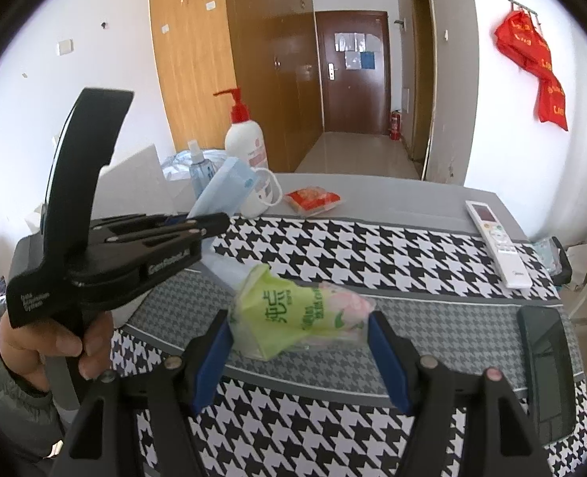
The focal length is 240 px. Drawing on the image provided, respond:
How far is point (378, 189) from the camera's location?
1.341 feet

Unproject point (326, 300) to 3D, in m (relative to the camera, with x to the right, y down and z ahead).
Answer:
(0.015, 0.028, 0.104)

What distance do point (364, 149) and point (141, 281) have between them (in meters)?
3.082

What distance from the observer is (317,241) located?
0.313 metres

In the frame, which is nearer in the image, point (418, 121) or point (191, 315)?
point (191, 315)

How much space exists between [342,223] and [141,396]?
1.036ft

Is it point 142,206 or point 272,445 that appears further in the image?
point 142,206

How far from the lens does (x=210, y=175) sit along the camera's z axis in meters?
0.395

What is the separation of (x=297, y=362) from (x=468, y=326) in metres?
0.173

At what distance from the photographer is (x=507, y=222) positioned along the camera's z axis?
0.989ft

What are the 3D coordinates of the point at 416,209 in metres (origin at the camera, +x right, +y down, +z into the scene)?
(0.195, -0.048, 0.351)

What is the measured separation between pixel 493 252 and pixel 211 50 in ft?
5.068

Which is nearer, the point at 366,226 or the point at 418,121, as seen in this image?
the point at 366,226

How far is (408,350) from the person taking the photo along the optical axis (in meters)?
0.076

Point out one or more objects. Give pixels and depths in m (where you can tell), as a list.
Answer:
- black phone (545, 365)
- red snack packet (311, 199): 0.352 m
- green tissue pack (296, 310): 0.101 m
- white remote (498, 243): 0.242 m

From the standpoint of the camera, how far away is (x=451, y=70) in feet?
3.216

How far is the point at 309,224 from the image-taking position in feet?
1.133

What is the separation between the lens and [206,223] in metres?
0.178
